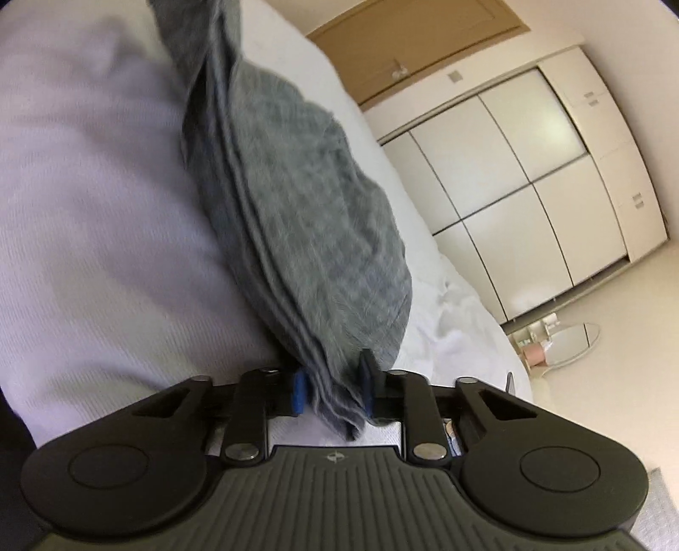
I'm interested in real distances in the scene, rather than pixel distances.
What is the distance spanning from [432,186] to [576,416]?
6.706 feet

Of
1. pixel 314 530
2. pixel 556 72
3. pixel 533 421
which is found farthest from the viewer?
pixel 556 72

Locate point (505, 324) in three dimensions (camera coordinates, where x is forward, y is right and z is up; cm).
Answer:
(260.5, 152.3, -29.3)

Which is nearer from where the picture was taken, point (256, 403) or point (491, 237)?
point (256, 403)

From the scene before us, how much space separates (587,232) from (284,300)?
3.023m

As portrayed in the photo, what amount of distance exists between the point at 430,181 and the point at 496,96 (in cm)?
99.9

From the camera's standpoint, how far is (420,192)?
2.530 m

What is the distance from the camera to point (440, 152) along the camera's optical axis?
93.72 inches

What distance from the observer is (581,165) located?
197.9cm

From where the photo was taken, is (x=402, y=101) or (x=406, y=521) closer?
(x=406, y=521)

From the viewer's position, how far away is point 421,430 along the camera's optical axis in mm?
65

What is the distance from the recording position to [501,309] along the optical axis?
8.455 ft

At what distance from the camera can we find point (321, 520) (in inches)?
1.56

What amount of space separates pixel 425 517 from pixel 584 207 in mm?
3031

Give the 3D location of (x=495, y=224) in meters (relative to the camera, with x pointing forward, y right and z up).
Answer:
(2.401, 1.315, 0.566)

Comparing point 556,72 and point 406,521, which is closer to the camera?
point 406,521

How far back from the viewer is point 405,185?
255.8 cm

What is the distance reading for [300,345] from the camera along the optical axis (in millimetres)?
115

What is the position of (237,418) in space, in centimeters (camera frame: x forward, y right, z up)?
(6.9, -2.4, -3.0)

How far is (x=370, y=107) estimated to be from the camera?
7.810 feet

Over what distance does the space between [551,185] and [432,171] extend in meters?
1.065

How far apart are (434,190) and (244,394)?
2.699 m

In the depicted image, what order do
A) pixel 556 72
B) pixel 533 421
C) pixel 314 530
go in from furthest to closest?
pixel 556 72 > pixel 533 421 > pixel 314 530
